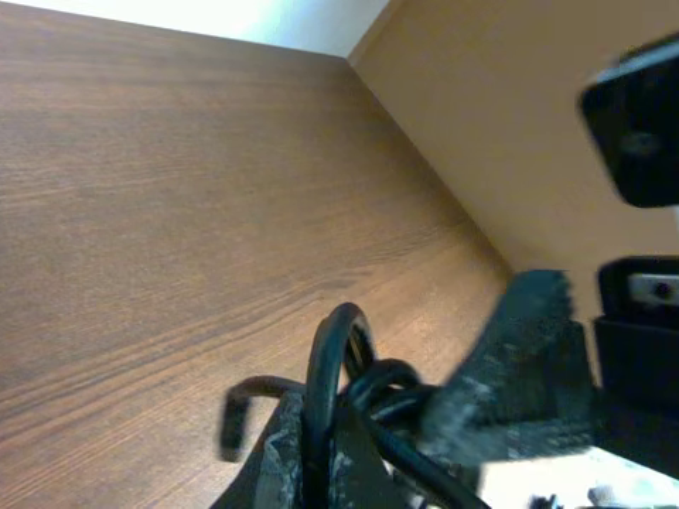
Q1. Checking: how far is the surface at (140, 201) from my camera right now?
A1. about 16.5 inches

Q2. How far away from the viewer does the surface at (439, 51) sit?
A2. about 33.3 inches

Q3. how far behind the surface at (17, 31), depth-wise, is the surface at (560, 241)?
A3. about 14.1 inches

Q4. Depth of the surface at (543, 409) from the viewer?
A4. about 6.2 inches

Q5. Which is nearest the camera out of the surface at (45, 488) and the surface at (541, 209)?
A5. the surface at (45, 488)

Q6. Could you work out the distance between the surface at (560, 241) and the surface at (439, 51)?
A6. about 15.9 inches

Q7. If I drew a straight line from the surface at (17, 31) to the surface at (45, 488), how long would it be?
A7. about 16.9 inches

